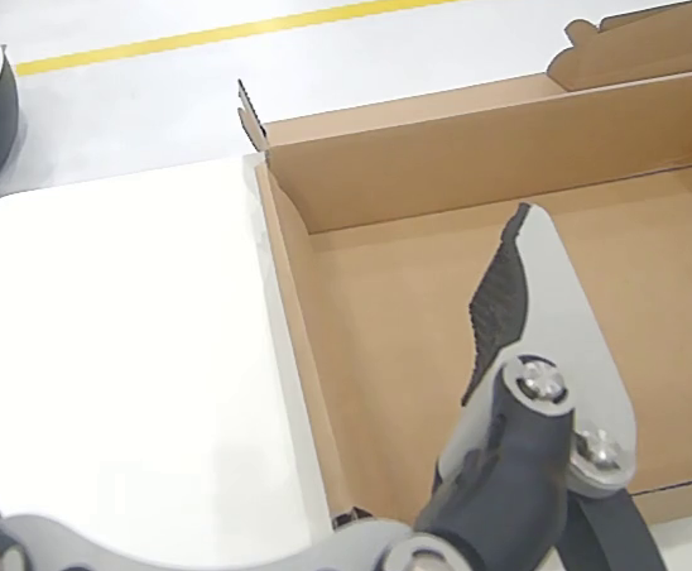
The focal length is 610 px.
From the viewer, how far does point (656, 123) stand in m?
0.425

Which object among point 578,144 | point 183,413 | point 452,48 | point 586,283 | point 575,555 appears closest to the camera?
point 575,555

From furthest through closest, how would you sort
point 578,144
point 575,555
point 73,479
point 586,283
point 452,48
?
point 452,48, point 578,144, point 586,283, point 73,479, point 575,555

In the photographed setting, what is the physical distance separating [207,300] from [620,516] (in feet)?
1.057

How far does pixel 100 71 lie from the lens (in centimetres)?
177.7

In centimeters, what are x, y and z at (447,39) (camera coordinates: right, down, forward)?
(31.3, -73.5, 183.8)

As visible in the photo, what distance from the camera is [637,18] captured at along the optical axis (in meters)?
0.515

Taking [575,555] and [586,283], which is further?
[586,283]

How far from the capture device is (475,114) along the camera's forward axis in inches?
15.63

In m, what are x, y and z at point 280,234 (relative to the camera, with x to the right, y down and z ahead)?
(-0.033, -0.026, 0.321)

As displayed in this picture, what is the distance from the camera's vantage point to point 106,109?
1.654 metres

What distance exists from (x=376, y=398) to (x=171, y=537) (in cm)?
12.3

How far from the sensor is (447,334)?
1.193 ft

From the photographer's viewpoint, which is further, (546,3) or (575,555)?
(546,3)

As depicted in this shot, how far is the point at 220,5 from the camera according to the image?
2.008 meters

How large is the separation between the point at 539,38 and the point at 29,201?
5.683 feet

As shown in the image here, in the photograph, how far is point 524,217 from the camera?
0.123m

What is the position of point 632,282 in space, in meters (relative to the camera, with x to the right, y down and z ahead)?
(0.159, -0.004, 0.387)

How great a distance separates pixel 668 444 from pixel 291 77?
5.205 ft

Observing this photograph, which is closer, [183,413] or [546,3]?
[183,413]

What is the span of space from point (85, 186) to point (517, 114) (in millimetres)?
319

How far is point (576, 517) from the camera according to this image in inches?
3.62

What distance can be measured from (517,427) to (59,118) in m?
1.843
